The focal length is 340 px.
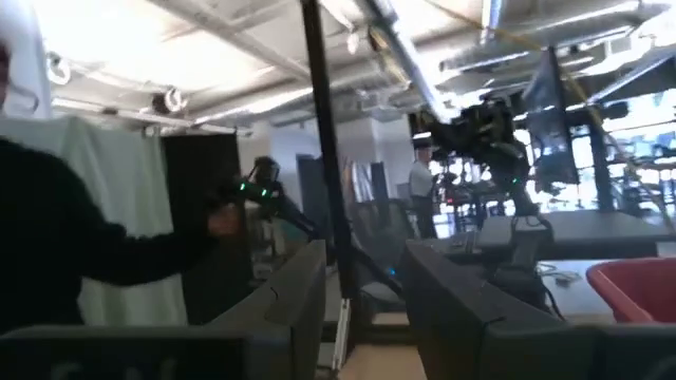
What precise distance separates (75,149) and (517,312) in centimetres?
219.1

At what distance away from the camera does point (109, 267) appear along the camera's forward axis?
0.784 metres

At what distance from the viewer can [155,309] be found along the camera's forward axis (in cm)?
215.2

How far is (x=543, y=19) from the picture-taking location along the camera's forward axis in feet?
13.109

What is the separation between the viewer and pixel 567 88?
932mm

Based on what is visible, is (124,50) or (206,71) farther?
(206,71)

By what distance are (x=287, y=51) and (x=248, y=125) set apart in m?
1.566

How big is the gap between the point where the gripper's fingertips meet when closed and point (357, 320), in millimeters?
757

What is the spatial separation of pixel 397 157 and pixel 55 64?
4232 mm

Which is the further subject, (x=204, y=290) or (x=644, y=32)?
(x=644, y=32)

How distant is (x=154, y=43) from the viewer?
372.7 centimetres

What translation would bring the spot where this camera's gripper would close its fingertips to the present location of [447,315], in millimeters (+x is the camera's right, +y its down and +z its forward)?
(13, 8, -35)

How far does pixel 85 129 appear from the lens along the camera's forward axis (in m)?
1.817

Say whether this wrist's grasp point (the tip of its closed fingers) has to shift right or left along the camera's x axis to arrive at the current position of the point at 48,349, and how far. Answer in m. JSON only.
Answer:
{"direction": "left", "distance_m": 0.040}

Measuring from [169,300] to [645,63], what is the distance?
5902mm

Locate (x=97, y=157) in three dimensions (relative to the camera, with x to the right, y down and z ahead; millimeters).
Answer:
(-1304, -191, 1865)

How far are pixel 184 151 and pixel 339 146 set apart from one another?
6.317 feet

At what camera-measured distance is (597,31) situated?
13.408 ft

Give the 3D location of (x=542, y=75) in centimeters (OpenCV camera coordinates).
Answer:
(61.4, -34.9, 101.4)

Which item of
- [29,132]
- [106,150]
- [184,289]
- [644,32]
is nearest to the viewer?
[29,132]

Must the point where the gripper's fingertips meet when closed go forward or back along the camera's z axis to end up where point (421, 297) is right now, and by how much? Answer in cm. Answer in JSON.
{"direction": "back", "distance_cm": 2.2}

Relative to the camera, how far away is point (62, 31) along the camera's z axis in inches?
128.80

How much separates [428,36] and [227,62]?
2522 mm

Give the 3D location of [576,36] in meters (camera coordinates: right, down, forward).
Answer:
(2.926, -1.905, 4.144)

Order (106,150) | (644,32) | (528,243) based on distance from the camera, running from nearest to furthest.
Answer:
(528,243) → (106,150) → (644,32)

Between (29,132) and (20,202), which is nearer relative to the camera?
(20,202)

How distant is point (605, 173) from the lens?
1.183m
